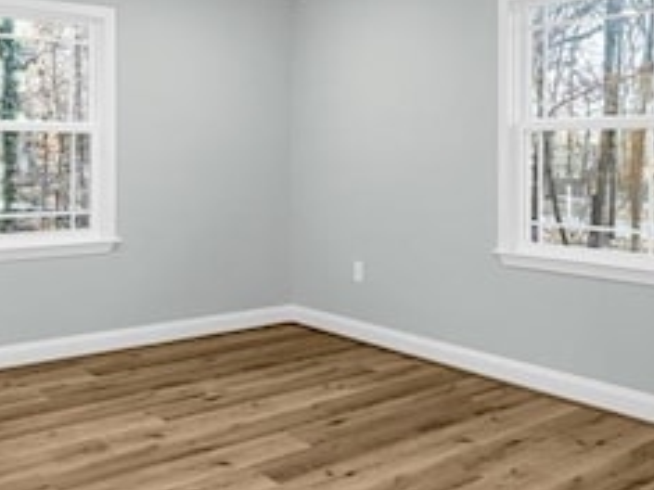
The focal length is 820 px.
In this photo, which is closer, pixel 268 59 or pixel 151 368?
pixel 151 368

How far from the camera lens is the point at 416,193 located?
501cm

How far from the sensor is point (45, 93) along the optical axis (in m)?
5.15

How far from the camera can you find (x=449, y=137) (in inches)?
187

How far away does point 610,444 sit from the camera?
3.49 m

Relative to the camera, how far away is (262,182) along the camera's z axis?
5.90 metres

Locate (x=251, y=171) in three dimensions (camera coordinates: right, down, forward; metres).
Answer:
(-0.50, -0.53, 5.85)

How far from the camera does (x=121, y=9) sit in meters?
5.21

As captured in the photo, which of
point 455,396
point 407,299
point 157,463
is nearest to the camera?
point 157,463

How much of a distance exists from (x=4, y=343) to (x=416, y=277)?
2.38 meters

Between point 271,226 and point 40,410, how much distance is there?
218 cm

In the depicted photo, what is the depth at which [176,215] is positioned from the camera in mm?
5577

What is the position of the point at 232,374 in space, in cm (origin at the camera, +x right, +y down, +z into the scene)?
(-49, 70, 476)

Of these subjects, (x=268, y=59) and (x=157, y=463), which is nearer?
(x=157, y=463)

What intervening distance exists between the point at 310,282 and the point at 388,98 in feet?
4.91

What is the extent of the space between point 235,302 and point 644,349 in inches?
117

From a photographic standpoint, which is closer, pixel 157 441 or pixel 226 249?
pixel 157 441

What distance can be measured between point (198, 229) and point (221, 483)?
2.64m

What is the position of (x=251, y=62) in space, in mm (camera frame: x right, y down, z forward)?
(-500, -1283, 5746)

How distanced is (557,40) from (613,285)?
133 centimetres

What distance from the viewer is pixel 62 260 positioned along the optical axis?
17.1 ft

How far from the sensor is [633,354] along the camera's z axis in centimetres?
380

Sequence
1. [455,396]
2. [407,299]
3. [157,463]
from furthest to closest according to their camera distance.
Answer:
[407,299] > [455,396] > [157,463]
